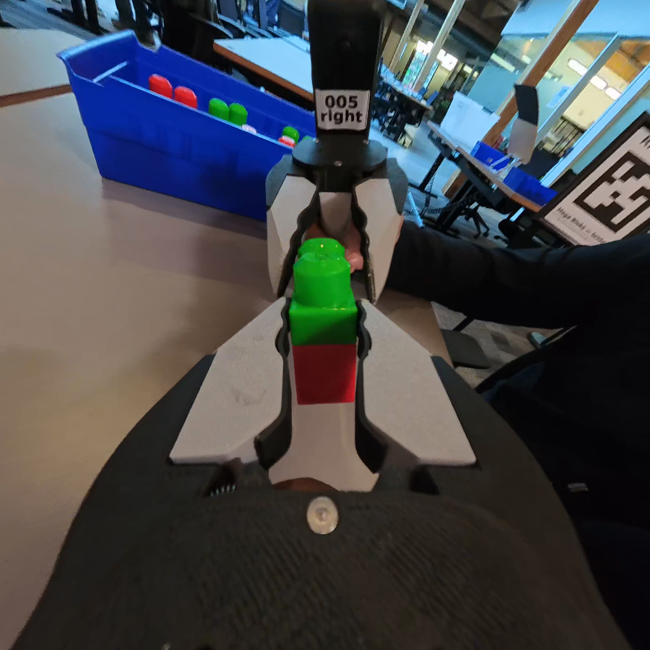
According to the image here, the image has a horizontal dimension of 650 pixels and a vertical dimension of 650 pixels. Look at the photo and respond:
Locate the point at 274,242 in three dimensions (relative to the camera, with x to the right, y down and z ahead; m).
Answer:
(-0.030, -0.049, 0.161)

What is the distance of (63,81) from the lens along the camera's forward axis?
412 millimetres

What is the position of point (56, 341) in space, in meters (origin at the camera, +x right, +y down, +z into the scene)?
(-0.180, 0.011, 0.183)

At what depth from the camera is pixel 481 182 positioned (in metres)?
2.136

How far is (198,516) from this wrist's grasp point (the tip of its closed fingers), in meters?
0.117

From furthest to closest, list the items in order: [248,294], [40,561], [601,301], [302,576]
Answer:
[601,301], [248,294], [40,561], [302,576]

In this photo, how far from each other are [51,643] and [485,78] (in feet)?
22.998

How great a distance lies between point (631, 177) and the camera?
2.396 feet

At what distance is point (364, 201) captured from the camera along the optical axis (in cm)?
17.8

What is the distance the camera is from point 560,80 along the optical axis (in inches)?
159.09

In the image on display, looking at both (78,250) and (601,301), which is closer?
(78,250)

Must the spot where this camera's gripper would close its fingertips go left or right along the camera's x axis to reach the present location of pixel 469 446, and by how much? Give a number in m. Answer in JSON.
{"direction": "right", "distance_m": 0.035}

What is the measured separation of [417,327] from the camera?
35.4 cm

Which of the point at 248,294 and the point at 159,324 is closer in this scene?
the point at 159,324

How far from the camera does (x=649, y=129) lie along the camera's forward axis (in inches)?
26.87

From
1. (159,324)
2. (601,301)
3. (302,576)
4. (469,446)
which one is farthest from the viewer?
(601,301)

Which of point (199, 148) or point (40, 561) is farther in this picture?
point (199, 148)

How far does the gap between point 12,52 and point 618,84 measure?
630.7 centimetres

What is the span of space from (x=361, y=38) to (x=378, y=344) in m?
0.188

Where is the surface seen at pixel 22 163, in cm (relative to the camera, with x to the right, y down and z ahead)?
(-30.4, -16.3, 27.5)

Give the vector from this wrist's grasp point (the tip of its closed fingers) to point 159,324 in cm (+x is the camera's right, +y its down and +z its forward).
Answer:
(-13.3, 1.4, 6.7)

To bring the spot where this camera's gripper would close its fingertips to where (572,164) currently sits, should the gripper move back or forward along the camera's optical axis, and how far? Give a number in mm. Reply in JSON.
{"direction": "forward", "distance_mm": 3481}

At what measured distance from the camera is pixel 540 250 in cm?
39.7

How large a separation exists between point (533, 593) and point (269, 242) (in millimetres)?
167

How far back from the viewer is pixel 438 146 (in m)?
3.035

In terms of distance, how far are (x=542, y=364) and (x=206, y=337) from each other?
0.468m

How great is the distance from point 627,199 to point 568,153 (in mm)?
4336
